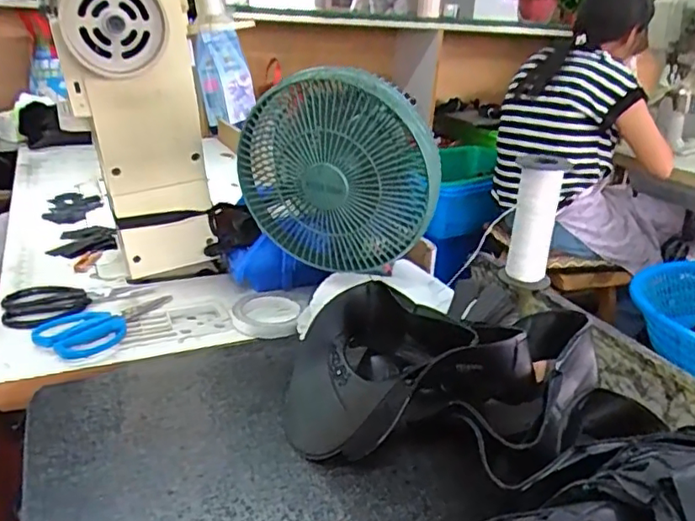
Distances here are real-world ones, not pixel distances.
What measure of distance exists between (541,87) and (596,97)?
0.526 feet

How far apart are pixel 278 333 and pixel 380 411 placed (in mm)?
274

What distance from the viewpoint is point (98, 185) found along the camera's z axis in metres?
1.264

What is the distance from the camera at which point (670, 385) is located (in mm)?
555

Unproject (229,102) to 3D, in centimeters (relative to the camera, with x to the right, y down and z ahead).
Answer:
(-34.9, -46.5, 177.5)

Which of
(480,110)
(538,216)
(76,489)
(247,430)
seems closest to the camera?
(76,489)

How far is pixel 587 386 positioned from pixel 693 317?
1.237m

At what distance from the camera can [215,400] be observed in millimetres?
607

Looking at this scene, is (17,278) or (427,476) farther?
(17,278)

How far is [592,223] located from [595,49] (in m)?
0.498

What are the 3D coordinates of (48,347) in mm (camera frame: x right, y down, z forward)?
(-343, 100, 691)

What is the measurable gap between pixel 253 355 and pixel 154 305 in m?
0.201

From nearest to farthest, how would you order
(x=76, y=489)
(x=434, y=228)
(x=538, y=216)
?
(x=76, y=489)
(x=538, y=216)
(x=434, y=228)

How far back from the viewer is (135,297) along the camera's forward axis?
0.839 meters

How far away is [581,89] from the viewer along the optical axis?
162.6 cm

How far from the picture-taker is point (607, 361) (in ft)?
2.023

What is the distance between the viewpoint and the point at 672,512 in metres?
0.276

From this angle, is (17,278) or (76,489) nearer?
(76,489)

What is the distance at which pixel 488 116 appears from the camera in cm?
245.1

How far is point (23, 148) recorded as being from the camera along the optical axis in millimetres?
1695

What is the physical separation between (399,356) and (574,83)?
1.296 meters

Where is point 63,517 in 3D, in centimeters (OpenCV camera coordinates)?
(-21.8, 19.7, 46.2)

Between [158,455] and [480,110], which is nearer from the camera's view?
[158,455]
